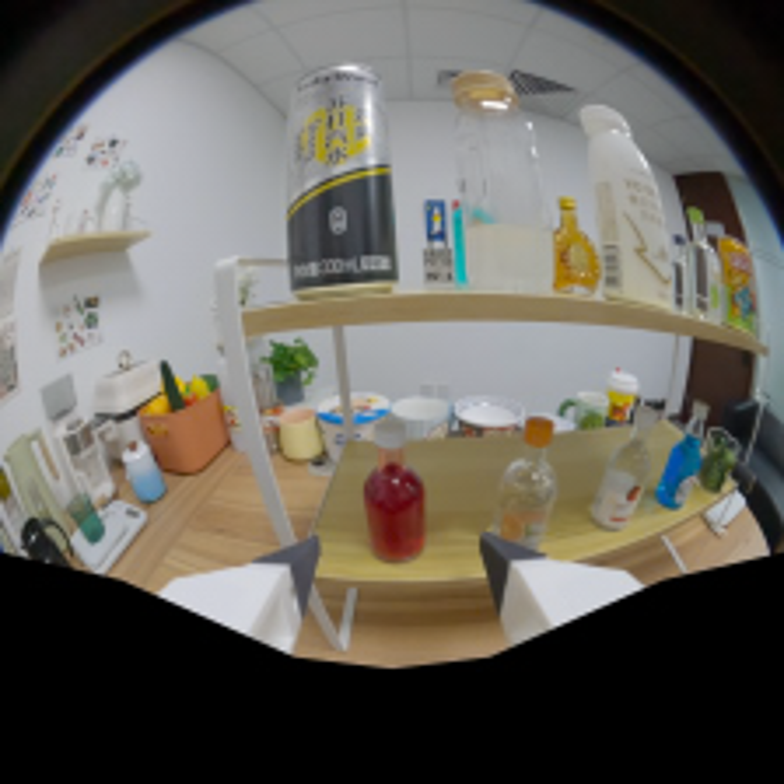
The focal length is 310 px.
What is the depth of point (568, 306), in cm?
10.8
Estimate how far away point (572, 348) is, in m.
1.876
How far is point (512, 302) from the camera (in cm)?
11.0
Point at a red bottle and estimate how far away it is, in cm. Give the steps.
Location: (393, 491)
Edge pixels: (365, 488), (421, 488)
Size in the image = 421 − 365 = 56 px
Actual size ≈ 3.2 cm
Distance = focal length × actual size ÷ size in the image = 310 × 3.2 ÷ 56 = 17.7 cm
